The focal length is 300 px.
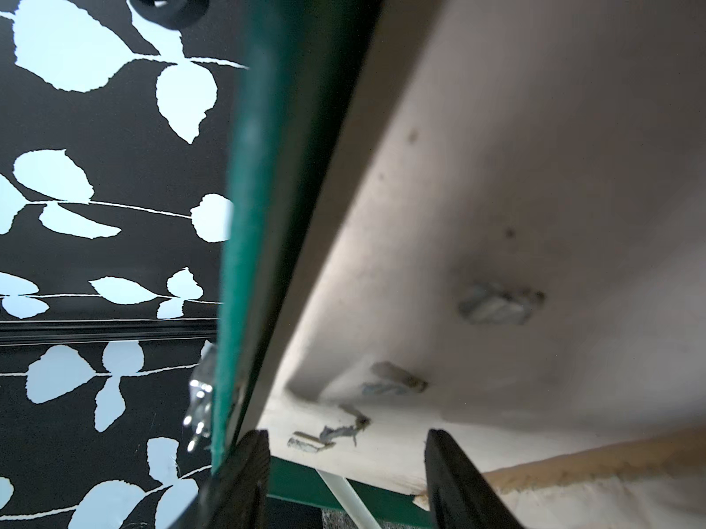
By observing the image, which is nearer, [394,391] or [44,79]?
[394,391]

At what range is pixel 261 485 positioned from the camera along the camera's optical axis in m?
0.086

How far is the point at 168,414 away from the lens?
1.817ft

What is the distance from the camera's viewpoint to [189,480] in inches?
20.05

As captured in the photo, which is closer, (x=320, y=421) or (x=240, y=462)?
(x=240, y=462)

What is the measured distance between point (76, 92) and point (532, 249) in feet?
1.480

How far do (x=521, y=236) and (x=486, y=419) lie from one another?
72 millimetres

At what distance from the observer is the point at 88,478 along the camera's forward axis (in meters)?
0.459

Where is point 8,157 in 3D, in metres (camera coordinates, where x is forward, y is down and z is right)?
(0.338, -0.119, -0.409)

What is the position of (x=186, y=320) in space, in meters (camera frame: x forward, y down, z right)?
(0.644, 0.117, -0.371)

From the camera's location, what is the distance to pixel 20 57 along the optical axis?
11.07 inches

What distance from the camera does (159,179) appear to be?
1.309ft

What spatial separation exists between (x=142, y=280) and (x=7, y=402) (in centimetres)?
28.2

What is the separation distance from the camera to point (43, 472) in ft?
1.457

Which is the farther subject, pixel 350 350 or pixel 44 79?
pixel 44 79

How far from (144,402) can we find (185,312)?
6.85 inches

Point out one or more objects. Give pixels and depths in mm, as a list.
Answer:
- lid (518,184): 42 mm

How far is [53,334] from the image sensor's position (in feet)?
1.787
